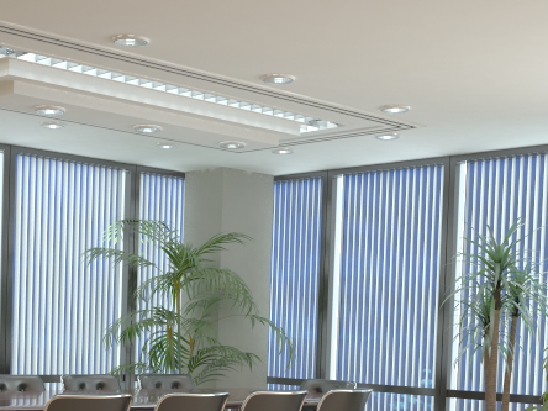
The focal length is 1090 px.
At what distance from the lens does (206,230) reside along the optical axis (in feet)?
39.3

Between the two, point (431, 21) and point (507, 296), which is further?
point (507, 296)

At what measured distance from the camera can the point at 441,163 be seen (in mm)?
11080

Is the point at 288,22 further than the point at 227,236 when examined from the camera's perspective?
No

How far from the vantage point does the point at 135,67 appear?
24.5 ft

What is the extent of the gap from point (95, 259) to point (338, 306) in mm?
2663

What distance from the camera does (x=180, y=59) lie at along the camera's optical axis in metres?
7.34

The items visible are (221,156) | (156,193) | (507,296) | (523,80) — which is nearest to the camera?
(523,80)

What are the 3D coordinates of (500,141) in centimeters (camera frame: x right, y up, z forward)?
(199, 54, 1020)

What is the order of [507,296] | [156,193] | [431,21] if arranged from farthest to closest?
[156,193]
[507,296]
[431,21]

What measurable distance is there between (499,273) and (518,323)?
3.69 ft

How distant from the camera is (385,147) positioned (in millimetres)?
10586

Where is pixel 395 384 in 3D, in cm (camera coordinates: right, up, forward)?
(126, -184, 1129)

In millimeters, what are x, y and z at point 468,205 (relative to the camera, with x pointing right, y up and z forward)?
(1854, -24, 10898)

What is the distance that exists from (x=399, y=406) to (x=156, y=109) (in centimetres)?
446

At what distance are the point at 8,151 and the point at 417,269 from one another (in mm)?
4244

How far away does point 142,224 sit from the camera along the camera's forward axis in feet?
37.7

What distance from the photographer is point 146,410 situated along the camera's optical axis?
7.55 m

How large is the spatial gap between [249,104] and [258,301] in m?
3.88

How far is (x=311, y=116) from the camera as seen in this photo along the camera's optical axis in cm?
912

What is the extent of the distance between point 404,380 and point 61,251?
378cm

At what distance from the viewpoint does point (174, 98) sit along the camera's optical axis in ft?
27.6
